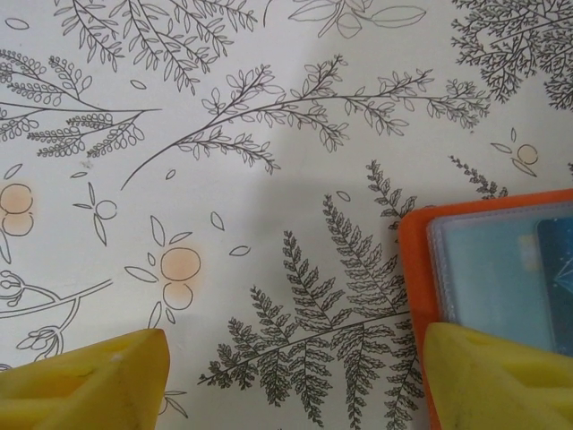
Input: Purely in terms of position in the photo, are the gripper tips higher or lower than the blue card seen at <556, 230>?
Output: lower
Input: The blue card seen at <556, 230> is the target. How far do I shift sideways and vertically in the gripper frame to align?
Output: right 8.1 centimetres and up 2.1 centimetres
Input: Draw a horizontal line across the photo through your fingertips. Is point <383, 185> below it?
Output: no
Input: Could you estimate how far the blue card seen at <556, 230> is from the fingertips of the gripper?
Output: around 8.8 centimetres
